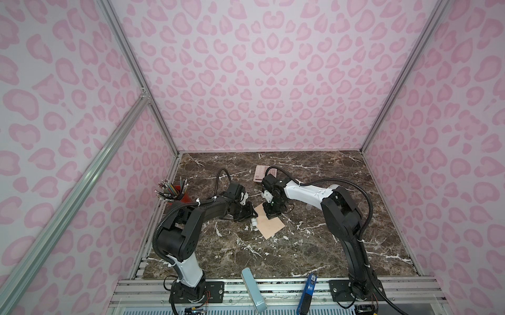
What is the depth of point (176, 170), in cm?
115.8
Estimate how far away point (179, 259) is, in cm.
48.8
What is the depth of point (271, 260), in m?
0.824
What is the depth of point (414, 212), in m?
0.886
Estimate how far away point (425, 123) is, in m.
0.822
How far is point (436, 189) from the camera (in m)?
0.776
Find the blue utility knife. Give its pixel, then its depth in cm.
(306, 297), 73.8 cm
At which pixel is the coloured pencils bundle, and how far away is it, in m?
(165, 191), 0.857 m
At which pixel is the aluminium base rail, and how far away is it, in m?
(417, 295), 0.745 m
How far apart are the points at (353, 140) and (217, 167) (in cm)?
84.7
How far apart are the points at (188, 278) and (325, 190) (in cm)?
49.5
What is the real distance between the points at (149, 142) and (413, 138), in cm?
126.3
